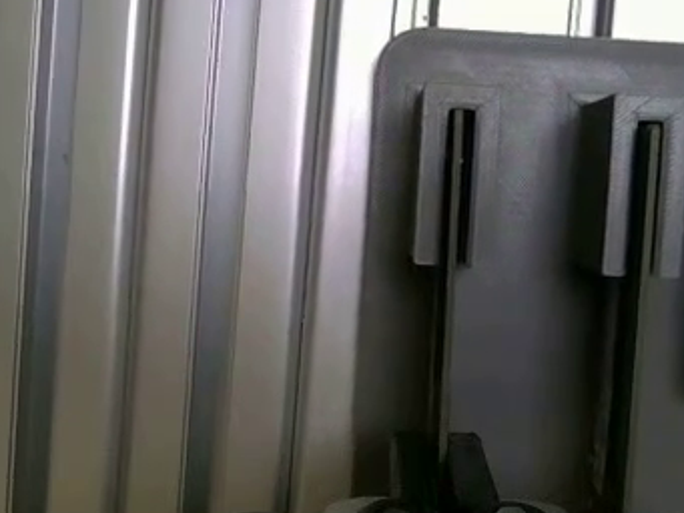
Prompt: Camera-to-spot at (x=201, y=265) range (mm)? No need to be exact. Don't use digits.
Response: One hundred eighty-four millimetres

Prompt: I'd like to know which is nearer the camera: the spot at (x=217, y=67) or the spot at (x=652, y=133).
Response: The spot at (x=652, y=133)

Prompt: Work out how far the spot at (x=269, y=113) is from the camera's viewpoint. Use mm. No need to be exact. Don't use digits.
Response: One hundred seventy-nine millimetres

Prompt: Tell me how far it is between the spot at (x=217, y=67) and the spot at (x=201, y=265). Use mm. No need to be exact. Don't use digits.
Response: Forty-six millimetres

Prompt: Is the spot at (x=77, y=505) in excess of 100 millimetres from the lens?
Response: Yes

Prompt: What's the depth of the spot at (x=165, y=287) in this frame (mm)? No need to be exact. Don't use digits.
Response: One hundred eighty-three millimetres

